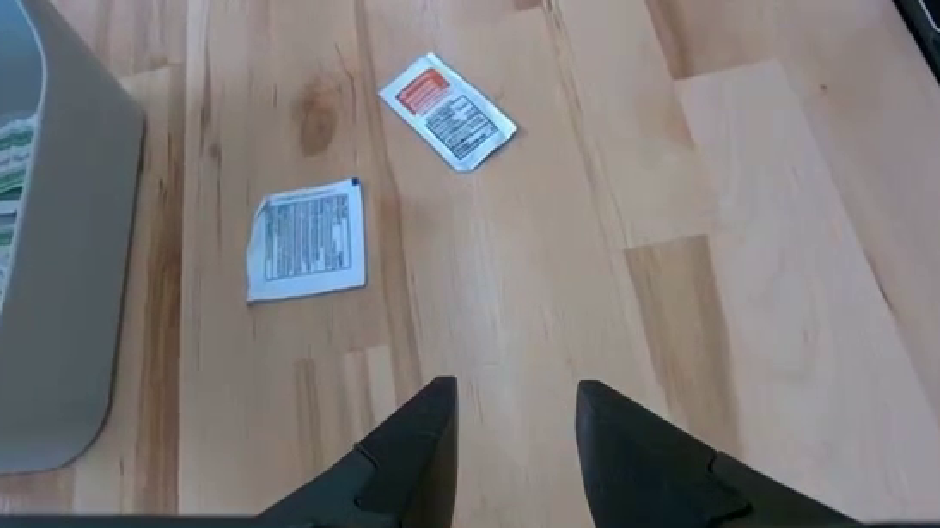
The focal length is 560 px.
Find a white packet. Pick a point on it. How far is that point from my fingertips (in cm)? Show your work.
Where the fingertips would meet: at (526, 411), depth ≈ 11.0 cm
White packet: at (454, 117), depth ≈ 24.3 cm
Ahead = object depth − fingertip depth = 24.3 − 11.0 = 13.3 cm
Right of the fingertips ≈ -1.9 cm
Down from the fingertips ≈ -10.5 cm
Distance = √(ahead² + right² + down²) = √(13.3² + (-1.9)² + (-10.5)²) = 17.1 cm
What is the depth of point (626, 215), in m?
0.217
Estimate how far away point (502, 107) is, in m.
0.241
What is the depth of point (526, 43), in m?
0.250
